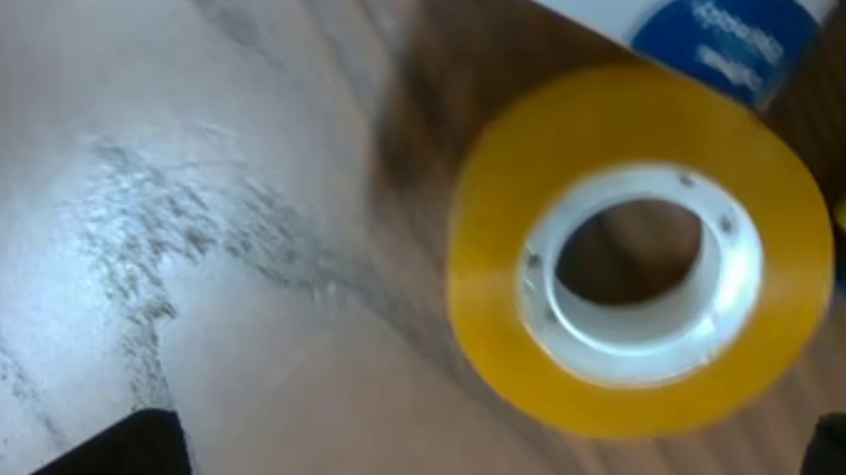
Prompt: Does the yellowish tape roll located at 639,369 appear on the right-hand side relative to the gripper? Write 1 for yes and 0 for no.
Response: 1

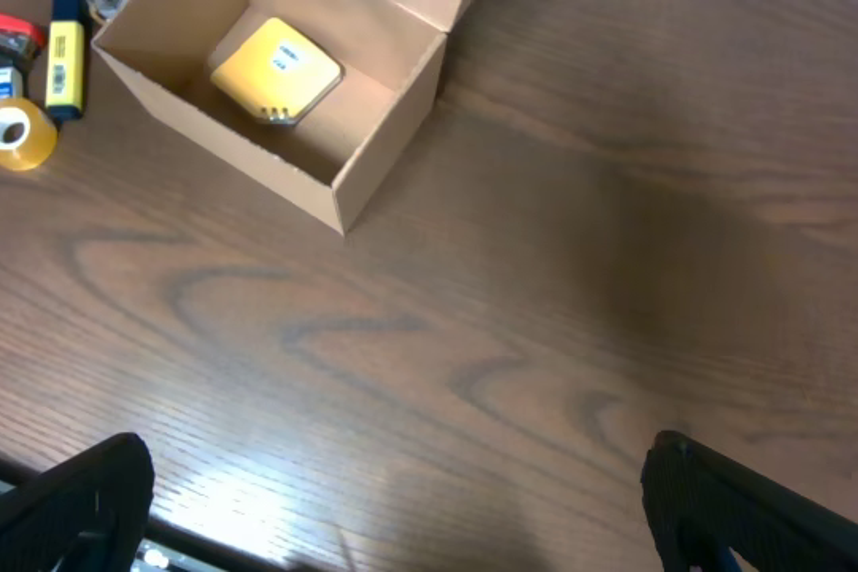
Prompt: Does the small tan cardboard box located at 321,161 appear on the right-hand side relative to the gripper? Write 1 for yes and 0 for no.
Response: 0

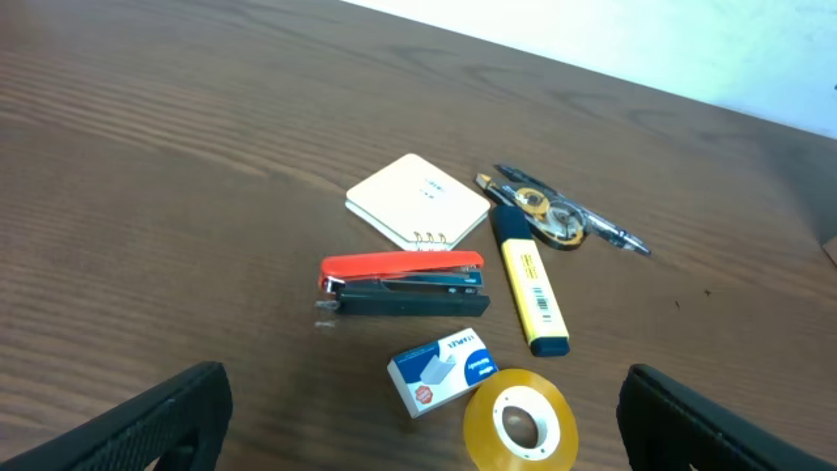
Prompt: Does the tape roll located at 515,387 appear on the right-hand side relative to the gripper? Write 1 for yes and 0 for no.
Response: 1

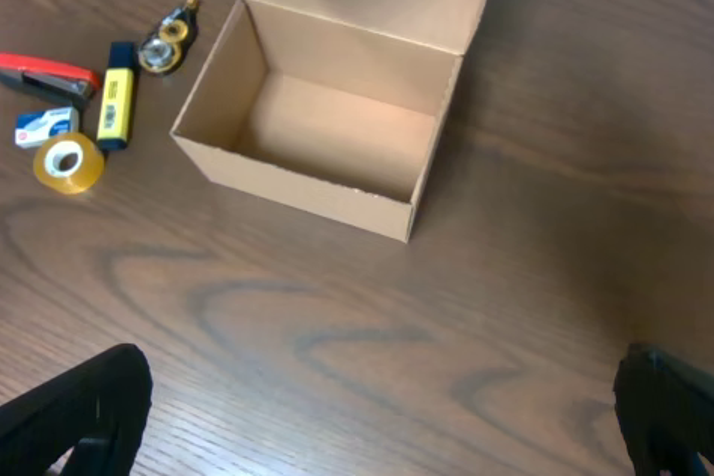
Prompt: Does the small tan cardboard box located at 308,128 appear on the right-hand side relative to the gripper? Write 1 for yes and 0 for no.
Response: 0

